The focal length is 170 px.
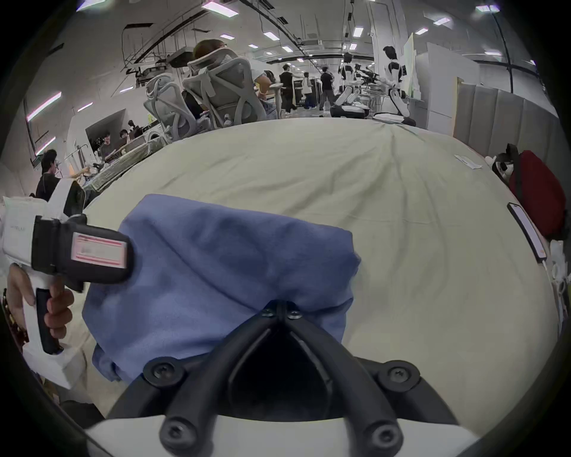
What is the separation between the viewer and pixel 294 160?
12.15 inches

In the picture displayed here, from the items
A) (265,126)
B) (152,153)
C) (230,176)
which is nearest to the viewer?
(230,176)

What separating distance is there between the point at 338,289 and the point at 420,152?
0.446 m

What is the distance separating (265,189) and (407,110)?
3.036 meters

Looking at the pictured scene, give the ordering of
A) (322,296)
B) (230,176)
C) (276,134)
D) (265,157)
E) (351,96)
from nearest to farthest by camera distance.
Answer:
(322,296)
(230,176)
(265,157)
(276,134)
(351,96)

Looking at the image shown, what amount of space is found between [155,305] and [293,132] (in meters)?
0.557

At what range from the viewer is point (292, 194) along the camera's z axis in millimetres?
220

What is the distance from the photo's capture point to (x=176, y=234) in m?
0.126

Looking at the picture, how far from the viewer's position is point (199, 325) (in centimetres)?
9.8

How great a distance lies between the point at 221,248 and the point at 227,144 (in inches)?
19.86

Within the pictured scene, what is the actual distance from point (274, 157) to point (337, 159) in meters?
0.127

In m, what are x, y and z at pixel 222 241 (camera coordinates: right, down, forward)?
(-0.046, 0.009, 0.119)

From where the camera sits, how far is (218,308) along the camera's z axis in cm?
11.0

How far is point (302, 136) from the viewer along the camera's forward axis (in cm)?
43.7

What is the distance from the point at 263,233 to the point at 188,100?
187.8 cm

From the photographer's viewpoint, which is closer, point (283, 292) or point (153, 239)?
point (283, 292)

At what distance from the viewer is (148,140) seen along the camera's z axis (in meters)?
1.920

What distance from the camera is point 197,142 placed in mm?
665

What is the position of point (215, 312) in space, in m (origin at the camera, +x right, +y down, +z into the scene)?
(-0.051, 0.061, 0.107)

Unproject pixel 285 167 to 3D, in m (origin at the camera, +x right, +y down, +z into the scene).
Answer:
(0.001, -0.110, 0.289)

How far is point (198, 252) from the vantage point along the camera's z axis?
4.77 inches

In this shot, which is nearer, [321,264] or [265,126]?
[321,264]
